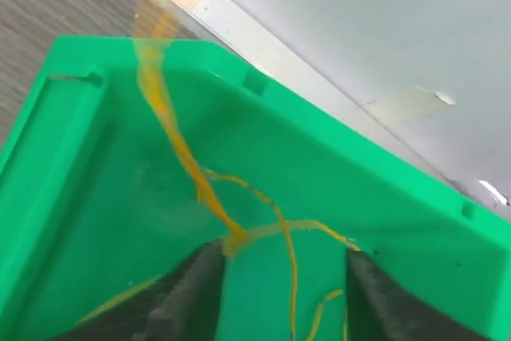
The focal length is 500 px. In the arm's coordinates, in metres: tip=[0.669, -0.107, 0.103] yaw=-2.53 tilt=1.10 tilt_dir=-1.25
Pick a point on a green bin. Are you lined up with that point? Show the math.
Green bin: pixel (86, 220)
Spot straight below the gripper: (202, 262)
Gap right in the picture ≈ -0.047 m
Gap up in the picture ≈ 0.016 m
Picture right, in the arm's axes = (cos(yaw), sin(yaw)) = (cos(-2.53), sin(-2.53)) = (-0.819, -0.574)
Picture up, in the arm's axes = (-sin(yaw), cos(yaw)) = (0.574, -0.819)
Move = gap right × picture right + gap up × picture up = -0.047 × (-0.819, -0.574) + 0.016 × (0.574, -0.819) = (0.048, 0.014) m
Target = tip + move = (0.669, -0.107) + (0.048, 0.014) = (0.717, -0.093) m
Length of the move = √(0.048² + 0.014²) = 0.050 m
Lined up (within 0.02 m)? 0.050 ≥ 0.02, so no
